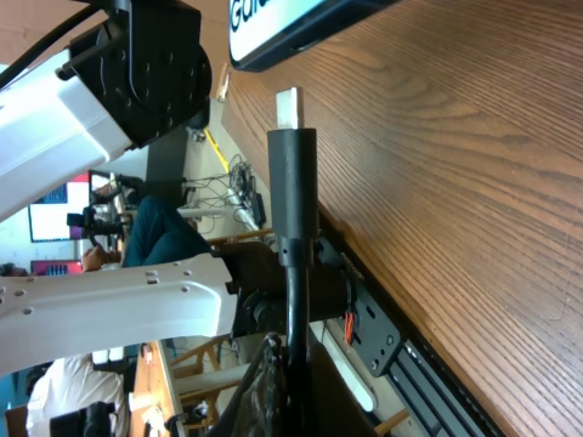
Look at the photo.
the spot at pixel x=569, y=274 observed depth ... 26.4 centimeters.
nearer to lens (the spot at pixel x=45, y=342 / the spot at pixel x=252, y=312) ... The spot at pixel x=45, y=342.
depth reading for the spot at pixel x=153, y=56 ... 21.4 centimeters.
